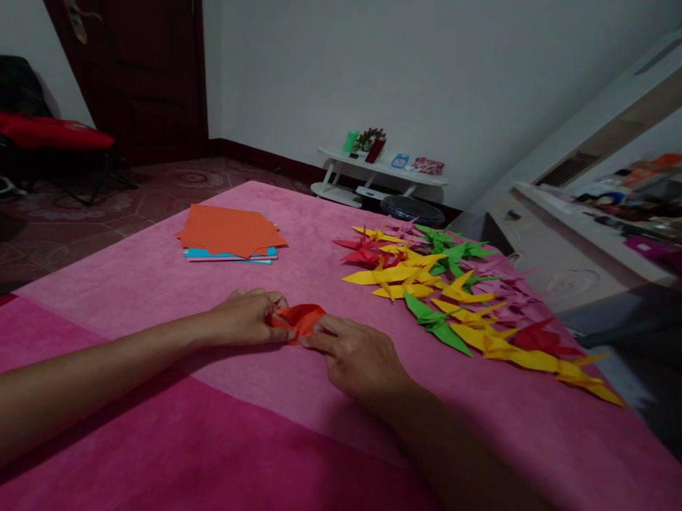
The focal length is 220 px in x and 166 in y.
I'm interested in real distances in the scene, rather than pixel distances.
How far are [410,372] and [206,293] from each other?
0.993 feet

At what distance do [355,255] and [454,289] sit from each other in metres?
0.195

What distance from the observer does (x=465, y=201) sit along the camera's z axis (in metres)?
1.988

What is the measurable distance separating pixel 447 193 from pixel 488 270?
173.9cm

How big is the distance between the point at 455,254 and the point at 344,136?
182.8cm

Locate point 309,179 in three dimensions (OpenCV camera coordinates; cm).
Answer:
(-36.7, -113.7, 242.6)

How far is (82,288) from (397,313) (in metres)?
0.457

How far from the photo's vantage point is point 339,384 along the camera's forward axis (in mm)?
227

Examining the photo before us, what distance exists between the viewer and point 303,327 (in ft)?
0.946

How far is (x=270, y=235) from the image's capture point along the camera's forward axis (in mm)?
429

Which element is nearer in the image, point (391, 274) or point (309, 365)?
point (309, 365)

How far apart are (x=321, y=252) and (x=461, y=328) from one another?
0.278m

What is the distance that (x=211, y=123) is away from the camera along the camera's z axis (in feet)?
6.296

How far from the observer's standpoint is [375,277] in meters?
0.419

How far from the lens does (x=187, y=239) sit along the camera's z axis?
34.5cm

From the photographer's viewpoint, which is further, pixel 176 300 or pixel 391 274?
pixel 391 274

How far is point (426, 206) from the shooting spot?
130.7 centimetres

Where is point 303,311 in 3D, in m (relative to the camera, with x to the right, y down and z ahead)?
(-0.052, 0.097, 0.285)

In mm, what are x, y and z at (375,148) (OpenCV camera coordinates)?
(220, -995, 1606)

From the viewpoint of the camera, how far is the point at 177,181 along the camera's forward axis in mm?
1586
